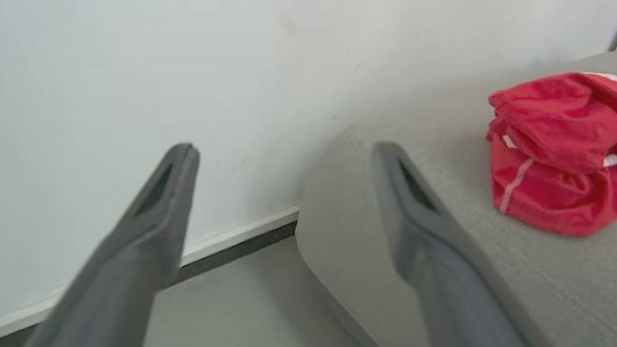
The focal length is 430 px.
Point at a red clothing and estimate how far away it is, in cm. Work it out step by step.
Position in the image: (576, 121)
Edges: (581, 73), (581, 235)
Apparent span = 235 − 73 = 162 px
Real span ≈ 16.1 cm
Distance from the camera = focal length × real span ÷ apparent span = 430 × 16.1 ÷ 162 = 42.7 cm
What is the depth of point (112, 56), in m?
0.489
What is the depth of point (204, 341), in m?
0.643
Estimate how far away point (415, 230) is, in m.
0.078
